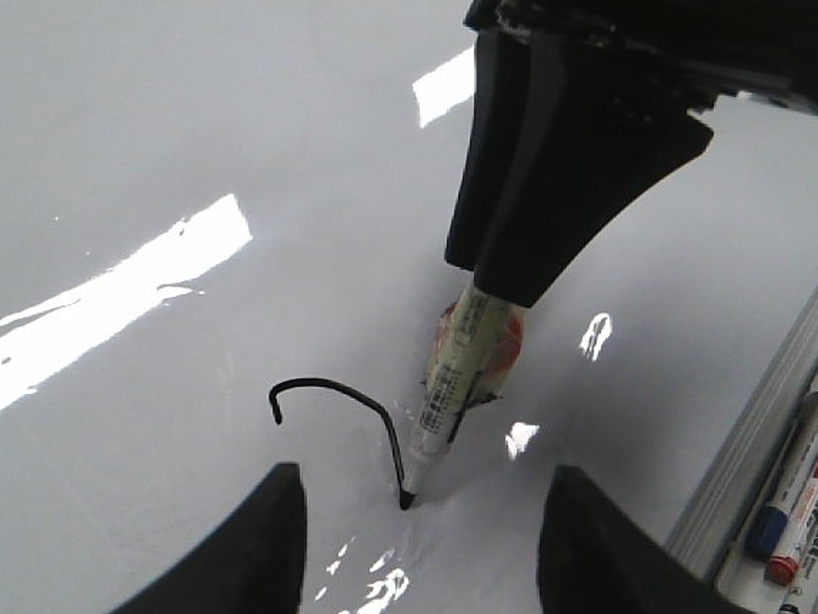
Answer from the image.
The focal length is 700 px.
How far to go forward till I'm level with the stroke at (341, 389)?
12.5cm
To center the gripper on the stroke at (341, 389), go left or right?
left
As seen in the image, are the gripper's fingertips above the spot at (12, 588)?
yes
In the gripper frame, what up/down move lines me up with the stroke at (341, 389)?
down: 3.9cm
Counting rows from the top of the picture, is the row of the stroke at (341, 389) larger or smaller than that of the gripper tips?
smaller
